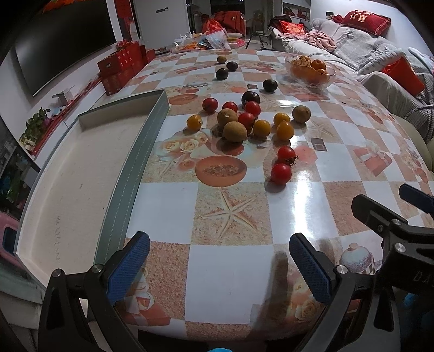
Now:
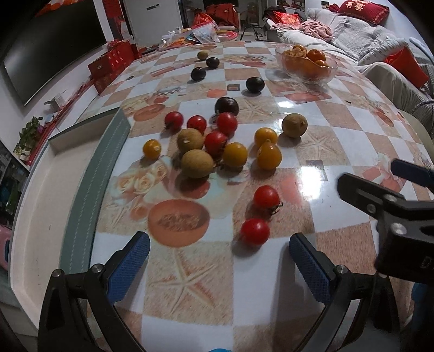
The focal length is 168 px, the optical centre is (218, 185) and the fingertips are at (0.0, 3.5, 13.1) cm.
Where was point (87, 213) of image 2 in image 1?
[137, 166]
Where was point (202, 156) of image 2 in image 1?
[240, 125]
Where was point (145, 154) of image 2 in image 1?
[188, 126]
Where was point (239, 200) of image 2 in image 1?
[266, 158]
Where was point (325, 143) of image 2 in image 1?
[324, 128]
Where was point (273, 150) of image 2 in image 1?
[288, 126]
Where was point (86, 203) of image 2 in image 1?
[137, 159]
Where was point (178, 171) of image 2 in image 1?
[217, 138]
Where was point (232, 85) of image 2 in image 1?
[251, 84]
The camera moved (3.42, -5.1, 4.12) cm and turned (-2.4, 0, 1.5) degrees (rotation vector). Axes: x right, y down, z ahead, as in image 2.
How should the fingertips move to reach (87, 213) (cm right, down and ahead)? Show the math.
Match in image 1: (137, 166)
Lens distortion: too large to triangulate
Depth by eye ~ 11.5 cm
Right of the camera ~ -11.8 cm
Down from the camera ~ 2.6 cm
Offset = (right, down, depth) - fingertips = (-11.8, 2.6, 11.5) - (0.0, 3.5, 13.1) = (-11.8, -0.9, -1.6) cm
Between the fingers? no
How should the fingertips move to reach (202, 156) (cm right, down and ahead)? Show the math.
Match in image 1: (240, 125)
Lens distortion: small
Without the rotation = (240, 125) rotated by (2.4, 0, -1.5) degrees = (239, 116)
Shift in y = 116 - 156 = -40 px
Pixels from centre = 116 - 185 = -69 px
Depth = (focal length * move down - pixels from centre * move ahead) / shift = (168 * (-5.1) - (-69) * 4.12) / (-40) = (-856.8 - (-284.28)) / (-40) = -572.52 / (-40) = 14.3 cm
Right of the camera = (x - centre x) * depth / focal length = (202 - 218) * 14.3 / 168 = -1.4 cm
Down from the camera = (y - centre y) * depth / focal length = (156 - 185) * 14.3 / 168 = -2.5 cm
Offset = (right, down, depth) - fingertips = (-1.4, -2.5, 14.3) - (0.0, 3.5, 13.1) = (-1.4, -6.0, 1.2) cm
Between the fingers? no
